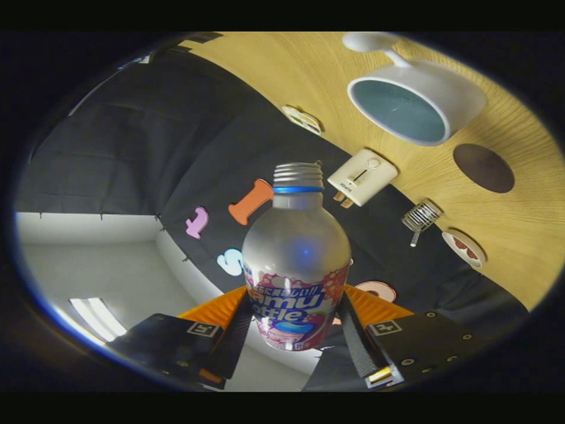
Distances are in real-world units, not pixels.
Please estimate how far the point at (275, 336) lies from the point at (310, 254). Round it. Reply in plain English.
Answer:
3 inches
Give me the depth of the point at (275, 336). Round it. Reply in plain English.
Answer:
Maybe 4 inches.
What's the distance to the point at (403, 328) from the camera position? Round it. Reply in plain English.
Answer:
Its depth is about 2 inches.
